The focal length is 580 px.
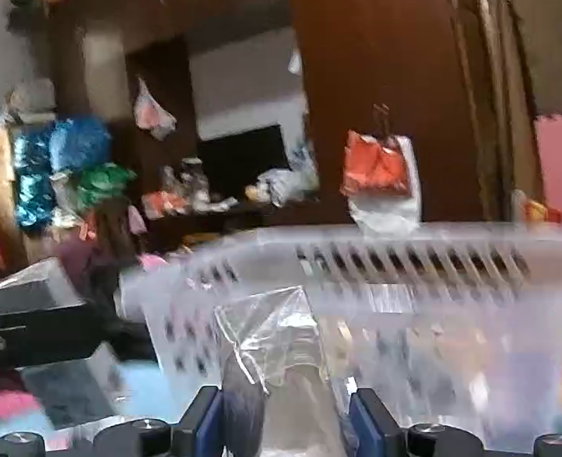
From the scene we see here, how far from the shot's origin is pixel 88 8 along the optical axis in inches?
134.42

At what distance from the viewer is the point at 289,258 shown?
490 millimetres

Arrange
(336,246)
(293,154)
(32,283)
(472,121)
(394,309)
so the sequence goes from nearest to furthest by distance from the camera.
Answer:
(32,283) < (394,309) < (336,246) < (472,121) < (293,154)

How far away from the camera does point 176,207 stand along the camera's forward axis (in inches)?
129.76

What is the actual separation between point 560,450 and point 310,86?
272.4 centimetres

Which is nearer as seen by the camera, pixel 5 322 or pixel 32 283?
pixel 5 322

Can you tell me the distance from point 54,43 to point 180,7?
46.29 inches

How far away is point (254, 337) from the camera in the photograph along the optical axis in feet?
0.444

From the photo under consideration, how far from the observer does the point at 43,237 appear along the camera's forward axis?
329.5 cm

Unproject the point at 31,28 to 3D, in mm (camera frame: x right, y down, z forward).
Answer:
(-1809, -1474, 3784)

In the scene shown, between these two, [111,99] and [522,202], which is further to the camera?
[111,99]

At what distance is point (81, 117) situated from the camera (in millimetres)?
3624

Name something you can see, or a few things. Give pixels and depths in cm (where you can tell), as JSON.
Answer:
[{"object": "white perforated basket", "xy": [372, 304], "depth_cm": 26.3}, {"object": "clear-wrapped packet", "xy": [286, 420]}]

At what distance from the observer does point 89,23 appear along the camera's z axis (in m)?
3.438

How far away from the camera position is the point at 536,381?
0.828ft

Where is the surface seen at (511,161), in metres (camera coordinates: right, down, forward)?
(1.063, -0.319, 2.533)

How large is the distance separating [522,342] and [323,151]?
2.521 meters

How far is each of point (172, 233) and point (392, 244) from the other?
2963 millimetres
